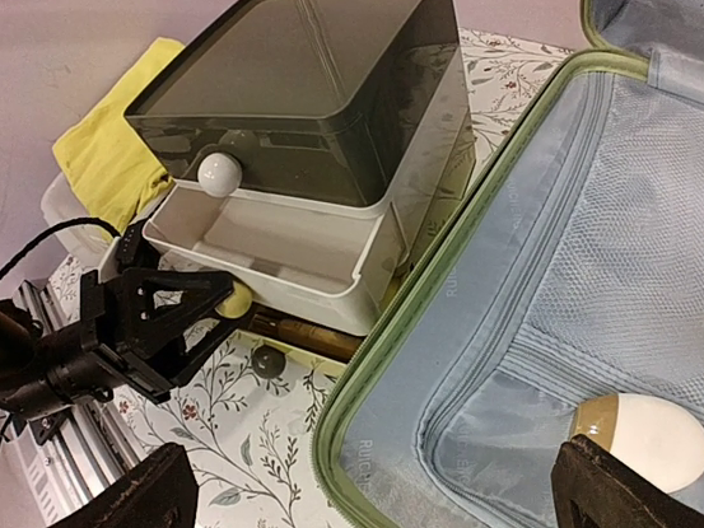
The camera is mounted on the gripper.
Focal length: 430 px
Can you tell if the spot at pixel (196, 27) is more than 200 cm away from the camera? Yes or no?

no

Range to the spot at pixel (399, 140) (centimetres)?

25.7 cm

The spot at pixel (402, 174) is how far from the camera (centimetres)?

27.2 cm

distance from camera to the spot at pixel (415, 64) (centimetres)?

25.4 cm

What is the distance between the spot at pixel (119, 129) and the spot at pixel (196, 27), measured point to point (centimetres)?

27.2 cm

So how far away from us is the spot at pixel (94, 382) in this picture (centimetres)?

26.1 cm

